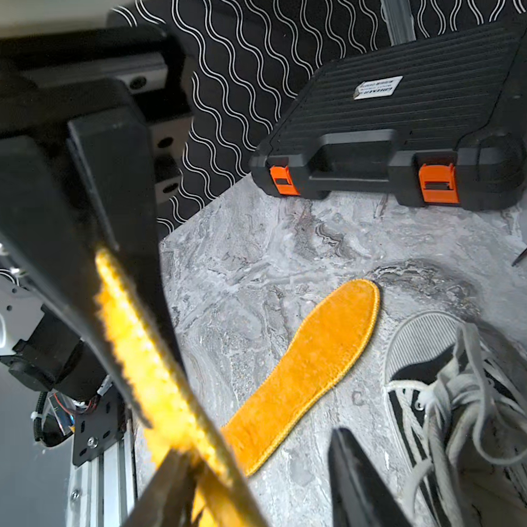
Operator: What is the up/down distance the TCP must travel in the tool frame to align with the shoe at pixel (521, 511)?
A. up: 15 cm
B. down: 15 cm
Robot: B. down: 15 cm
Operator: Give me the side offset to the shoe at pixel (521, 511), measured from the fingertips.
A. left: 16 cm
B. right: 16 cm
Robot: B. right: 16 cm
Operator: Forward distance along the gripper's pointing direction, fingertips to the shoe at pixel (521, 511)?
A. 4 cm
B. 13 cm
C. 7 cm
Robot: C. 7 cm
